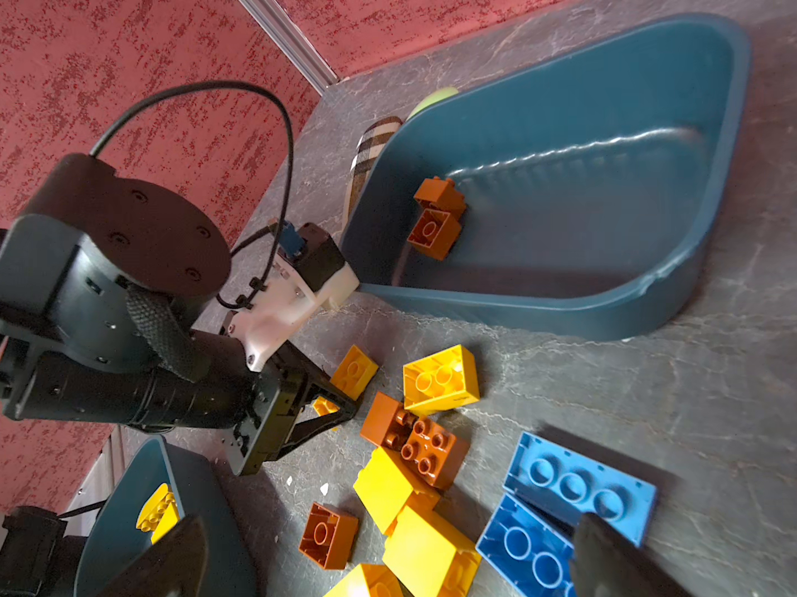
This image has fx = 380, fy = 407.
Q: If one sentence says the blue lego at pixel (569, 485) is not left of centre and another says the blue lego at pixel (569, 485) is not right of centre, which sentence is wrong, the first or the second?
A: the second
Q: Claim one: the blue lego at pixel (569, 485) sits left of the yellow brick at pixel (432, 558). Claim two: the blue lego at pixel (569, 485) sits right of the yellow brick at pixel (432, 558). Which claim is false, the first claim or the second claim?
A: the first claim
